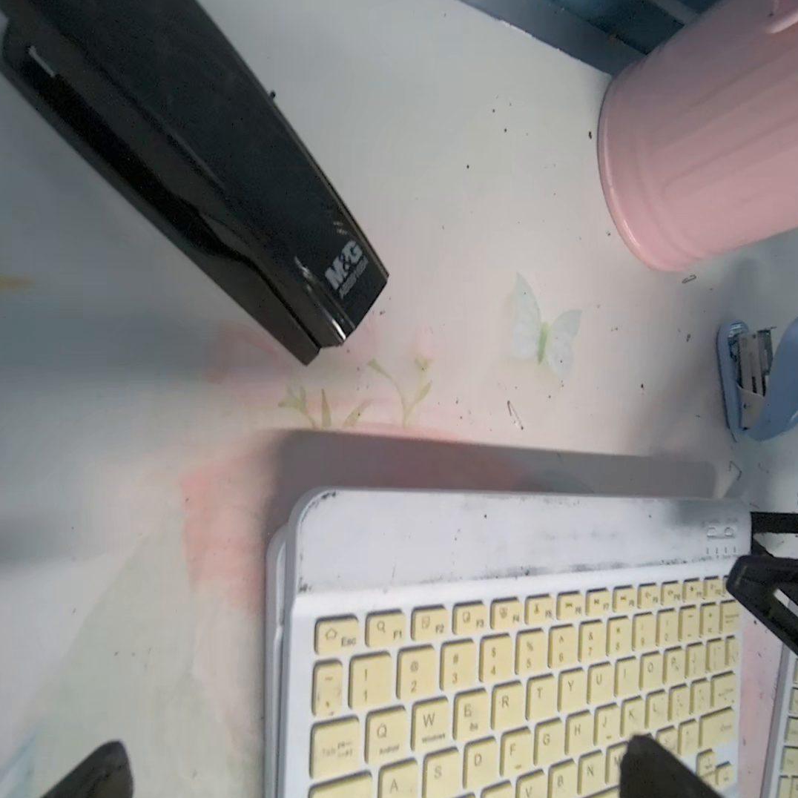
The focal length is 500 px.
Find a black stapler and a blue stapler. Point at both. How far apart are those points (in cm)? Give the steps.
Black stapler: pixel (205, 164), depth ≈ 11.0 cm
Blue stapler: pixel (775, 379), depth ≈ 25.1 cm
Difference across the image ≈ 24.0 cm
Depth difference = 25.1 - 11.0 = 14.1 cm
Distance = √(difference across the image² + depth difference²) = √(24.0² + 14.1²) = 27.8 cm
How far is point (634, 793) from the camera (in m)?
0.09
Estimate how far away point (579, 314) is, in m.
0.22
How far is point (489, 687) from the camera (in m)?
0.17
